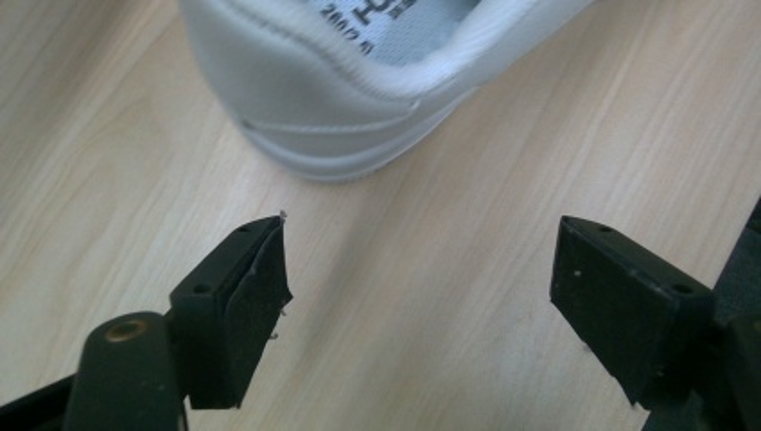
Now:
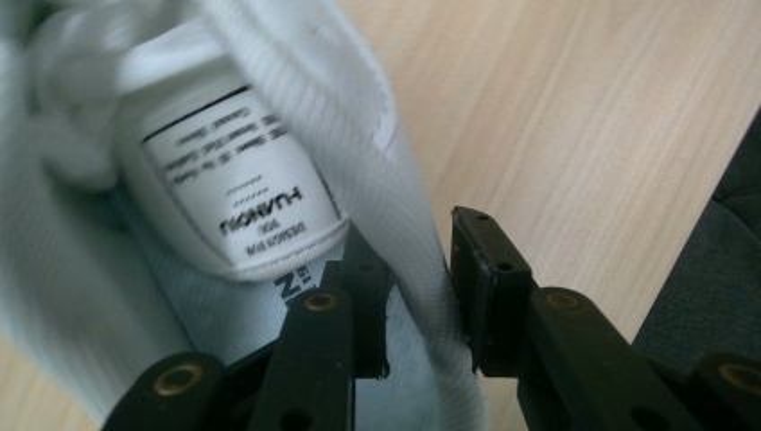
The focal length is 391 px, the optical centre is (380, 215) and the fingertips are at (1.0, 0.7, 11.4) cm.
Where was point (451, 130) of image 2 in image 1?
[531, 110]
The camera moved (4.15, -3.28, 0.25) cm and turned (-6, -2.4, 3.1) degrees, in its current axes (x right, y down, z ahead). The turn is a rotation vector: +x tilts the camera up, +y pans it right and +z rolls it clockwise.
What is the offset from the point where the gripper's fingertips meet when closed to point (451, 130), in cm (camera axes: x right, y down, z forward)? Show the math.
Same point in image 1: (531, 110)
Lens distortion: small
Without the rotation = (531, 110) rotated by (6, 2.4, -3.1) degrees = (549, 53)
Disparity in x = 549 - 451 = 98 px
Pixels from centre = 549 - 380 = 169 px
Depth = (focal length * move right - pixels from centre * move ahead) / disparity = (391 * 4.15 - 169 * 0.25) / 98 = (1622.65 - 42.25) / 98 = 1580.4 / 98 = 16.1 cm
Right of the camera = (x - centre x) * depth / focal length = (451 - 380) * 16.1 / 391 = 2.9 cm
Down from the camera = (y - centre y) * depth / focal length = (130 - 215) * 16.1 / 391 = -3.5 cm
Offset = (right, down, depth) - fingertips = (2.9, -3.5, 16.1) - (1.0, 0.7, 11.4) = (1.9, -4.2, 4.7) cm
Would closing now pinch that exact spot? no
